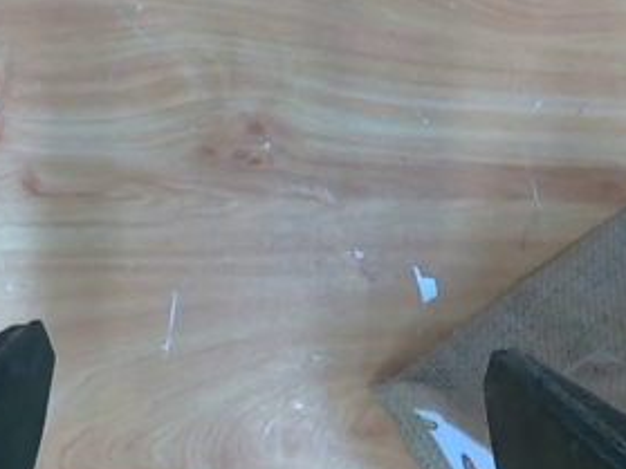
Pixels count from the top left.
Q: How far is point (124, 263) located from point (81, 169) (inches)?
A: 1.4
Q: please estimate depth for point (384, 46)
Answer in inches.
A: 12.4
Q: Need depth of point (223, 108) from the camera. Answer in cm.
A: 30.1
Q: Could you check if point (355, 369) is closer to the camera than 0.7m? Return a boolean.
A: True
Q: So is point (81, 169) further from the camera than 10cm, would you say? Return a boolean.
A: True
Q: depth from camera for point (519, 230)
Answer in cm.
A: 33.3
